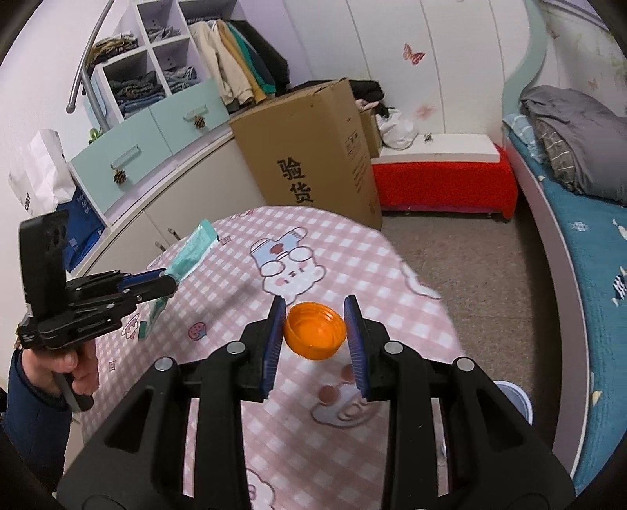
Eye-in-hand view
Operator: At what distance from the camera does the wrapper at column 194, row 251 appear?
Robot: 0.198 m.
Operator: At what distance from the camera does the red bench at column 443, row 184 appear?
Robot: 1.072 m.
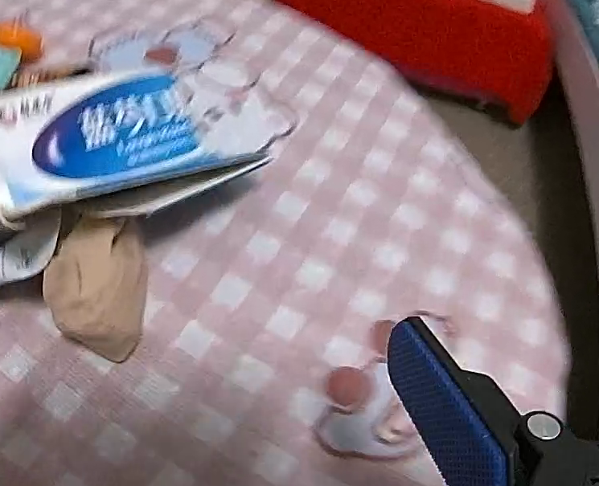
Operator: At what distance from the camera does pixel column 400, row 419 appear?
Robot: 0.171 m.
Operator: At what distance from the camera does the large blue-white package at column 105, row 149 appear?
Robot: 0.188 m.
